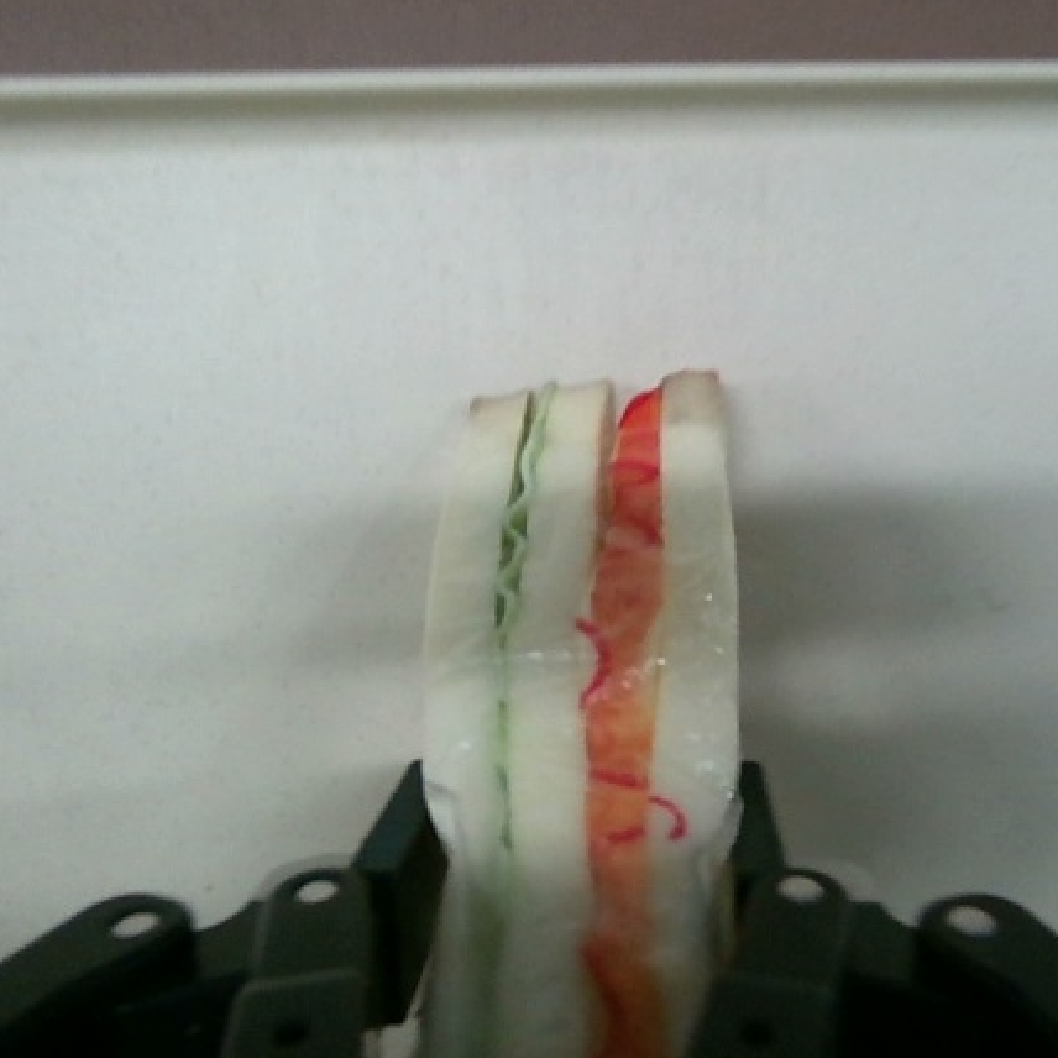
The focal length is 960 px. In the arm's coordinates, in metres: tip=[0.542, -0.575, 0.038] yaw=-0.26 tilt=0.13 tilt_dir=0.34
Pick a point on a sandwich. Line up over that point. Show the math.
Sandwich: at (582, 710)
Spot straight below the gripper: (590, 806)
Error right in the image ~ -0.002 m
Error up in the image ~ 0.024 m
Image right, in the arm's axes = (cos(yaw), sin(yaw)) = (cos(-0.26), sin(-0.26)) = (0.966, -0.257)
Image up, in the arm's axes = (-sin(yaw), cos(yaw)) = (0.257, 0.966)
Move = error right * image right + error up * image up = -0.002 * (0.966, -0.257) + 0.024 * (0.257, 0.966) = (0.004, 0.024) m
Goal = tip + move = (0.542, -0.575) + (0.004, 0.024) = (0.546, -0.551) m
Length of the move = sqrt(0.004**2 + 0.024**2) = 0.024 m
Lined up before the move (within 0.02 m)? 0.024 >= 0.02, so no
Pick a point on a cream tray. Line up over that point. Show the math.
Cream tray: at (1051, 386)
Spot straight below the gripper: (590, 806)
Error right in the image ~ 0.099 m
Error up in the image ~ 0.071 m
Image right, in the arm's axes = (cos(yaw), sin(yaw)) = (cos(-0.26), sin(-0.26)) = (0.966, -0.257)
Image up, in the arm's axes = (-sin(yaw), cos(yaw)) = (0.257, 0.966)
Move = error right * image right + error up * image up = 0.099 * (0.966, -0.257) + 0.071 * (0.257, 0.966) = (0.114, 0.043) m
Goal = tip + move = (0.542, -0.575) + (0.114, 0.043) = (0.656, -0.532) m
Length of the move = sqrt(0.114**2 + 0.043**2) = 0.122 m
Lined up before the move (within 0.02 m)? 0.122 >= 0.02, so no
